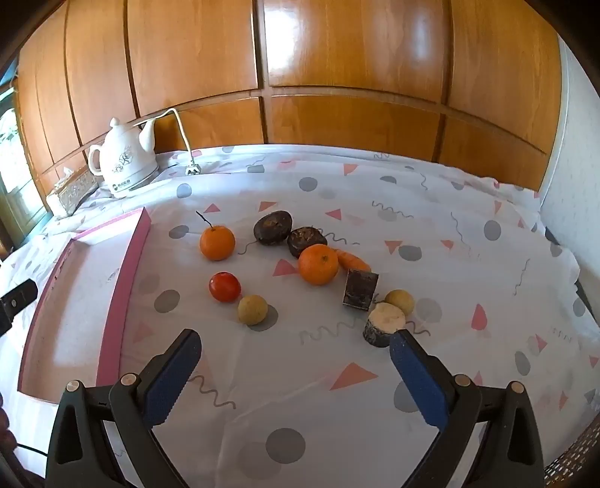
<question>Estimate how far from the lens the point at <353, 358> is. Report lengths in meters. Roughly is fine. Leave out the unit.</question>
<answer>0.17</answer>
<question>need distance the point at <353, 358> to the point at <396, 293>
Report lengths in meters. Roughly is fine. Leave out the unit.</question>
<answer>0.07</answer>
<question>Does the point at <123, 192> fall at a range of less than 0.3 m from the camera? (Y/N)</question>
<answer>N</answer>
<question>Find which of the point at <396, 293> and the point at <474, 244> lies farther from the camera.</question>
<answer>point at <474, 244></answer>
